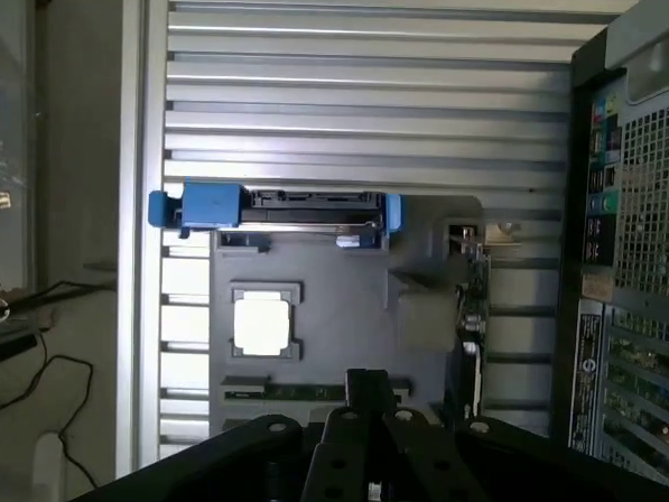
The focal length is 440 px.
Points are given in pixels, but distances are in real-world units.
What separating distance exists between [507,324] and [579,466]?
0.291 m

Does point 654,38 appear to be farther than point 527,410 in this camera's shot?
No

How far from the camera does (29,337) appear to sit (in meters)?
1.213

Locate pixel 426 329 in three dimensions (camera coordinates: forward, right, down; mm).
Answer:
(216, 45, 39)

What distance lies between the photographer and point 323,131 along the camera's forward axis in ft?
1.180

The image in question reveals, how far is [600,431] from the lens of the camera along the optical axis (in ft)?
1.097

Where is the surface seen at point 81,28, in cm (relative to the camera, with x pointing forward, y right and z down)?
(117.3, -68.1, -59.9)

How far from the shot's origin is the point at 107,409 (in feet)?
4.006

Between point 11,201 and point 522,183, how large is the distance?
3.868 feet

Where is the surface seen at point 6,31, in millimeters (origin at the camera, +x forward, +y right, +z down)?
(1055, -794, -530)

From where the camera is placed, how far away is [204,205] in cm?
20.1

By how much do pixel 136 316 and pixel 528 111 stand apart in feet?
1.194

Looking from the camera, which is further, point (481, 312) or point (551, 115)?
point (551, 115)

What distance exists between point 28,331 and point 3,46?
27.45 inches

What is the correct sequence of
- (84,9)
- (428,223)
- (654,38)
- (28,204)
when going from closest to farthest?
(654,38) < (428,223) < (28,204) < (84,9)

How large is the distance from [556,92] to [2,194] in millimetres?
1213

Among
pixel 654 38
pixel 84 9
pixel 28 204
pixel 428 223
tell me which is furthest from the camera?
pixel 84 9

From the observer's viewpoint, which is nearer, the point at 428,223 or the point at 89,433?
the point at 428,223

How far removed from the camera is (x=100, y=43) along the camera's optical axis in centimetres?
117.3

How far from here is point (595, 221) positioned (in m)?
0.323

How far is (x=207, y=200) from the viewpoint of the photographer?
0.201 m

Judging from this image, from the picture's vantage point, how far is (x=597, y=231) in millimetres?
321

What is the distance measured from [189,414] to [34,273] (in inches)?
39.37
